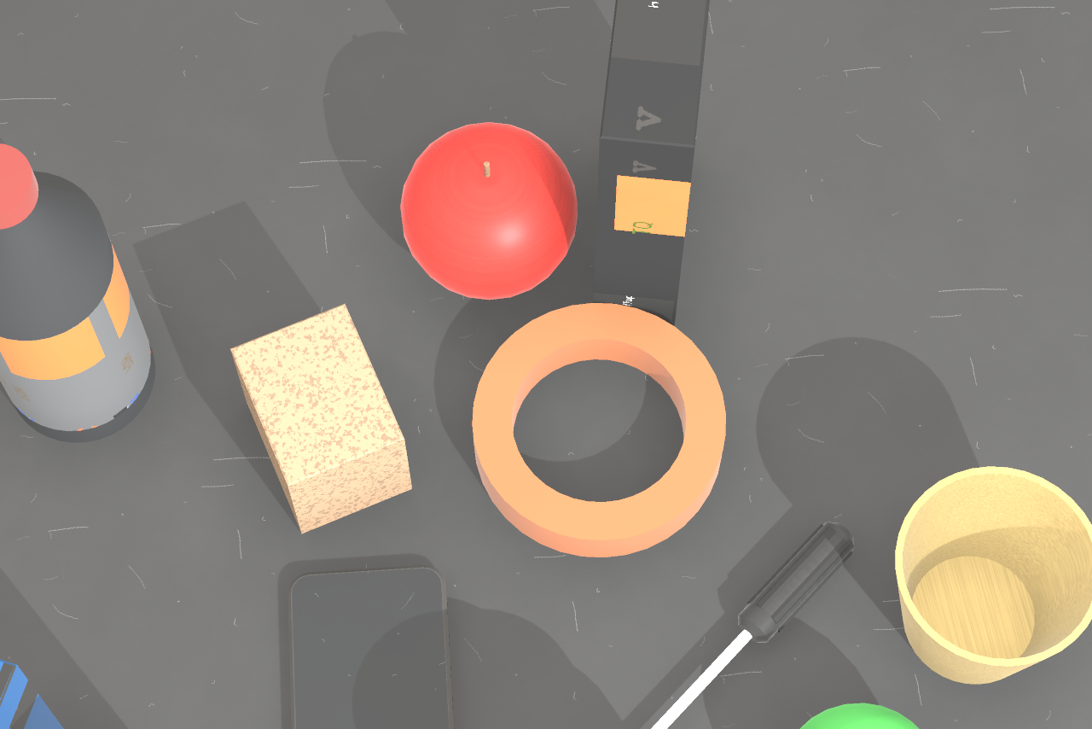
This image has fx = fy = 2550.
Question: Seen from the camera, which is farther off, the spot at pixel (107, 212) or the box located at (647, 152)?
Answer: The spot at pixel (107, 212) is further away.

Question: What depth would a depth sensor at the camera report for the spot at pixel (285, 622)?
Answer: Maybe 110 centimetres.

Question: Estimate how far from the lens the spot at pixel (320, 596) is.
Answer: Around 110 centimetres.

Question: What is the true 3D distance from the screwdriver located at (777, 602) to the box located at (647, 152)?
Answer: Close to 21 centimetres.

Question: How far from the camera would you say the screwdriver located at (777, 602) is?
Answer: Maybe 109 centimetres.

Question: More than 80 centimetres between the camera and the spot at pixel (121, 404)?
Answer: Yep

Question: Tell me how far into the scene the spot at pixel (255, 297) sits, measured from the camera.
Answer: Roughly 116 centimetres from the viewpoint.

